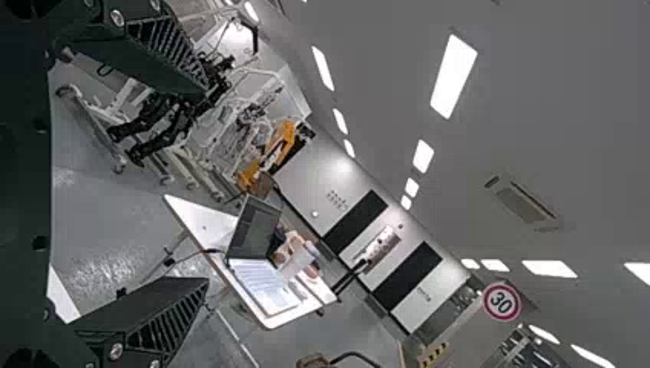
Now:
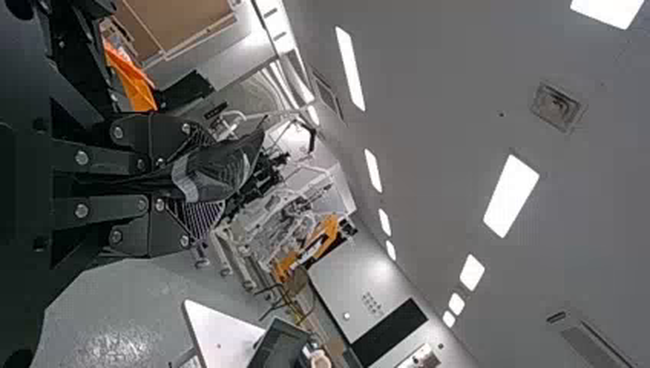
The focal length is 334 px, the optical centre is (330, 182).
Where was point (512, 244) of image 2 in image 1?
[458, 124]
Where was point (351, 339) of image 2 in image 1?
[322, 233]
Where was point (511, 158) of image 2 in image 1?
[452, 38]
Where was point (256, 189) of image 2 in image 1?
[206, 99]
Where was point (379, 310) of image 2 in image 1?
[344, 204]
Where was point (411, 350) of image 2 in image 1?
[375, 233]
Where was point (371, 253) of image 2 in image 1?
[331, 154]
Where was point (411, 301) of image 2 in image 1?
[372, 192]
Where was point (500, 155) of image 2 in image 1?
[441, 36]
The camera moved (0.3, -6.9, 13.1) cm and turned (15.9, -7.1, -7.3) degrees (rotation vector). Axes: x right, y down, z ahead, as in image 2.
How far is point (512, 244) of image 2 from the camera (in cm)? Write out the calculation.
Same point in image 1: (458, 124)
Lens distortion: small
Corrected for the turn = (458, 124) rotated by (-15.9, 7.1, 7.3) degrees = (509, 237)
Parallax in y = 237 - 244 = -7 px, too small to triangulate
Depth by eye ≈ 342.0 cm
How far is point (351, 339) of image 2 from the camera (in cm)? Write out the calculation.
Same point in image 1: (322, 233)
Lens distortion: small
Corrected for the turn = (322, 233) rotated by (-15.9, 7.1, 7.3) degrees = (351, 336)
Parallax in y = 336 - 339 = -3 px, too small to triangulate
Depth by eye ≈ 778.0 cm
